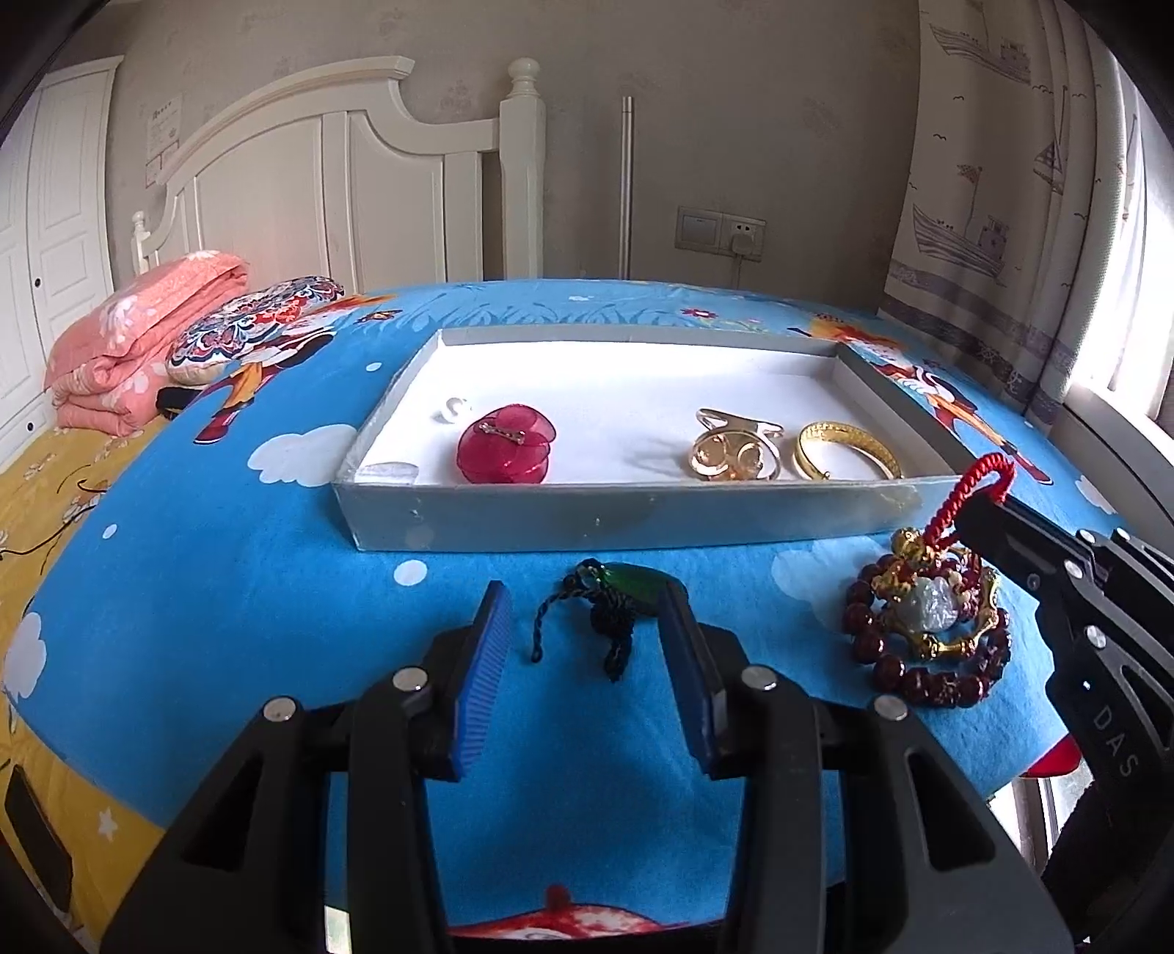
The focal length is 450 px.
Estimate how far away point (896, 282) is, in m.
0.546
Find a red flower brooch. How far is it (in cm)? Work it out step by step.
Pixel: (507, 453)
Endpoints: (458, 443), (552, 443)
Size in the image = 552 - 458 = 94 px
Real size ≈ 4.0 cm
Depth = focal length × real size / size in the image = 450 × 4.0 / 94 = 19.1 cm
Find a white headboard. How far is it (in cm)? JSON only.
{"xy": [352, 191], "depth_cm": 75.6}
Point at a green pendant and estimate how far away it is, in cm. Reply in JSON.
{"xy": [634, 579], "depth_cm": 14.9}
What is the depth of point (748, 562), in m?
0.163
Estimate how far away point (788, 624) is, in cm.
13.9
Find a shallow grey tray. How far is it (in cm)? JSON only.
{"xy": [587, 514], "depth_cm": 15.3}
